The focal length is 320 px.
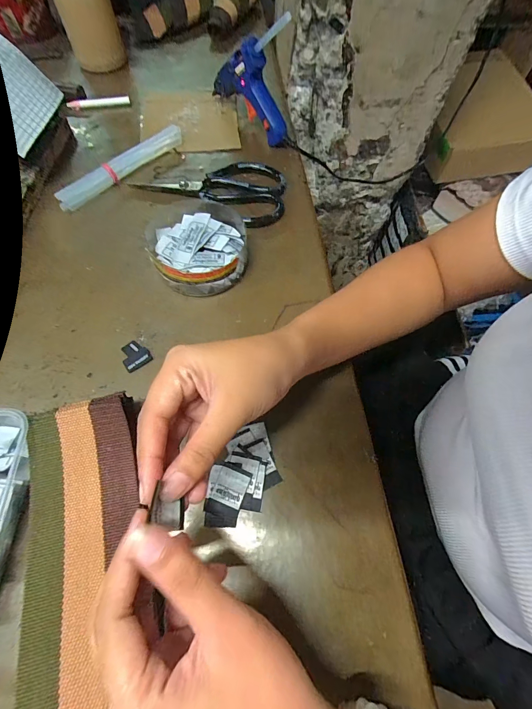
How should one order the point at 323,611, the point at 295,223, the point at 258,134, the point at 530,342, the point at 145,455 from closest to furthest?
the point at 145,455, the point at 530,342, the point at 323,611, the point at 295,223, the point at 258,134

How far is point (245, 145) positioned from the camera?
436 millimetres

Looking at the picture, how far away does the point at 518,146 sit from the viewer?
0.582 metres

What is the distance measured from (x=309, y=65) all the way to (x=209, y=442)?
1.718ft

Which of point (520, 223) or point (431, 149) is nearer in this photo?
point (520, 223)

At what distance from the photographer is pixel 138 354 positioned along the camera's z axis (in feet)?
0.980

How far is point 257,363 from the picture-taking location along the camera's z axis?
0.644 ft

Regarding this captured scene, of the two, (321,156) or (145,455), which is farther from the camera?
(321,156)

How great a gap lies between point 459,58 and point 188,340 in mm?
475

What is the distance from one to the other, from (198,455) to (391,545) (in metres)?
0.169

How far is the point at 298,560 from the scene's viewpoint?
0.237 metres

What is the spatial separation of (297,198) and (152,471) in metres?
0.354

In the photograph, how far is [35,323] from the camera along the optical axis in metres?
0.316

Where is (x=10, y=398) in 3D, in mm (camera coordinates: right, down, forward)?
(-221, 38, 281)

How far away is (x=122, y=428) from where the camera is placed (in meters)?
0.236

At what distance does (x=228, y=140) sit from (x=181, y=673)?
0.525 metres

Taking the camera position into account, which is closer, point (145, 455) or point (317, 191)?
point (145, 455)

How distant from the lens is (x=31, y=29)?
1.795 feet

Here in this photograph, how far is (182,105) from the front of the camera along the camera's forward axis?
481 millimetres

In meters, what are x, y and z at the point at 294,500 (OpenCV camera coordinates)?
(0.022, 0.113, 0.252)

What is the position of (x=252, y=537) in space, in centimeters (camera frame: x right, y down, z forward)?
(-1.0, 13.5, 24.0)

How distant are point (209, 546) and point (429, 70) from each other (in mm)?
579

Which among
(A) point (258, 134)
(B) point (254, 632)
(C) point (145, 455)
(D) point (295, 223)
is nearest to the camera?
(B) point (254, 632)
